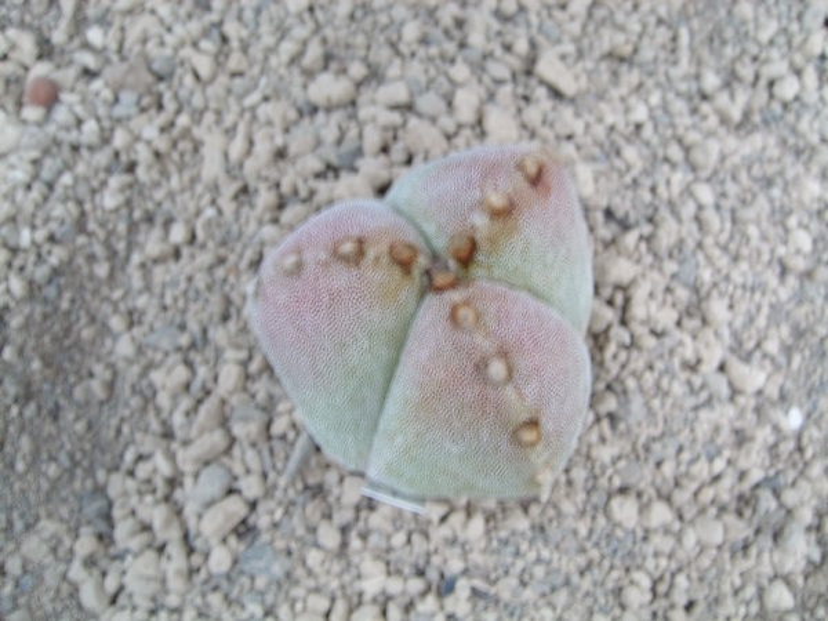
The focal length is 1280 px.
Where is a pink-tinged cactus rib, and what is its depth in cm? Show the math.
Location: (340, 319)
Edge pixels: (326, 451), (356, 200)
Span in the image = sqrt((356 - 326)^2 + (451 - 200)^2) = 253 px
Real span: about 2.7 cm
Depth = focal length * real span / span in the image = 1280 * 2.7 / 253 = 13.7 cm
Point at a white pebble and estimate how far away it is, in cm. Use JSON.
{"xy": [203, 450], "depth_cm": 16.8}
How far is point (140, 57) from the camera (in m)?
0.19
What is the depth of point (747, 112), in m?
0.19
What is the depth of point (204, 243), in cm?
17.7
